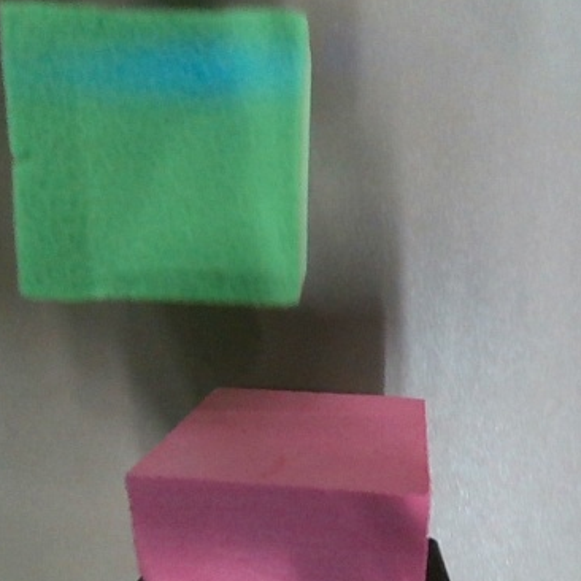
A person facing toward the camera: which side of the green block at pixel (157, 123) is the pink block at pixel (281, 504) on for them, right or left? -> left
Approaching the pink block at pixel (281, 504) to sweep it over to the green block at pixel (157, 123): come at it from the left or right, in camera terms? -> right
